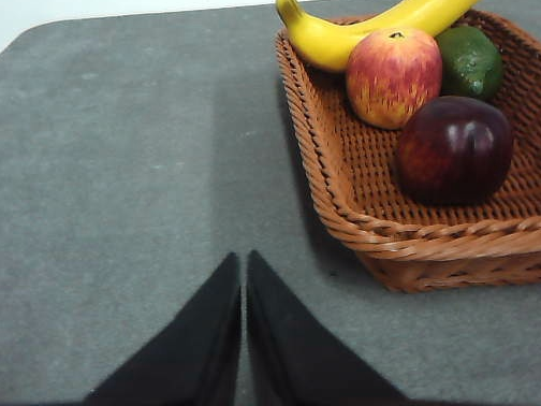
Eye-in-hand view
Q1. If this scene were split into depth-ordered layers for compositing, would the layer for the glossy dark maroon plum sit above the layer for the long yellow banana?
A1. yes

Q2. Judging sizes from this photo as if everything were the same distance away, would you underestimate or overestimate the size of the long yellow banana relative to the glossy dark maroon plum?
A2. underestimate

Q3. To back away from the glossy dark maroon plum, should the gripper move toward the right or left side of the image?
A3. left

